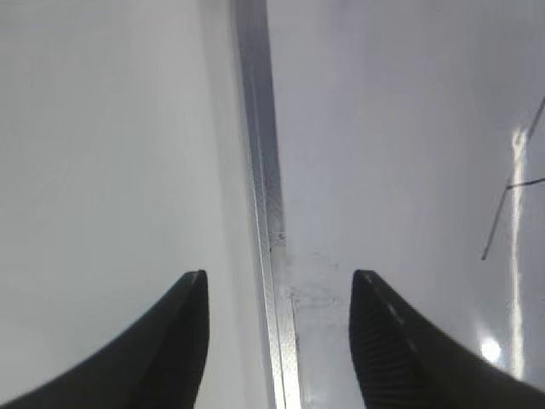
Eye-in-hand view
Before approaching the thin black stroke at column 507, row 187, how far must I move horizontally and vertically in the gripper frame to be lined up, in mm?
143 mm to the right, then 20 mm down.
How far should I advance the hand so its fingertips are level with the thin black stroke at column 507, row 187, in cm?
14.6 cm.
